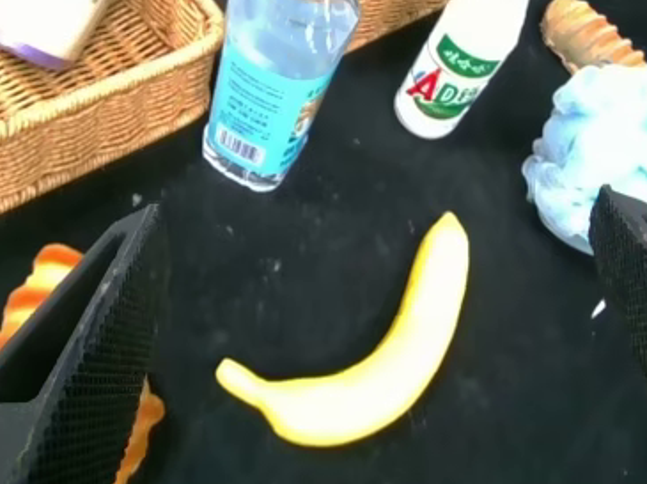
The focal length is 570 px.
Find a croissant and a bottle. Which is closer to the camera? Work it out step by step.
Croissant: at (585, 41), depth ≈ 50.4 cm
Bottle: at (295, 6), depth ≈ 26.1 cm
Compare the depths: 26.1 < 50.4
Answer: bottle
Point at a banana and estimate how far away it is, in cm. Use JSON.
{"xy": [330, 408], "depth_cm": 28.6}
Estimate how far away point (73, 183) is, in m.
0.330
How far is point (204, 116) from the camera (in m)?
0.379
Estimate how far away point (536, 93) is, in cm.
49.4
